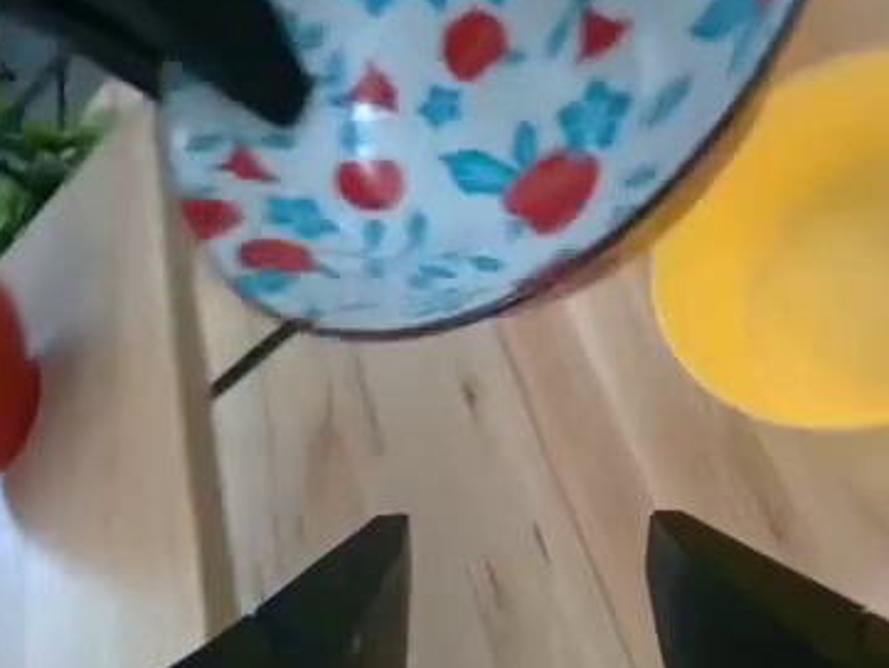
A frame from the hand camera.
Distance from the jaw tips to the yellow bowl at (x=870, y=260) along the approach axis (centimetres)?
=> ~17.2 centimetres
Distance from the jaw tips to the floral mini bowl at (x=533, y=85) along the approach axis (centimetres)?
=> ~7.9 centimetres
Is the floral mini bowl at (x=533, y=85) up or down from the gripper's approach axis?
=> up
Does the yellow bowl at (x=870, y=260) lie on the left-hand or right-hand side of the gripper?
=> right
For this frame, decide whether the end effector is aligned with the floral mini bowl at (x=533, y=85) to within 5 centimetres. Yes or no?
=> no
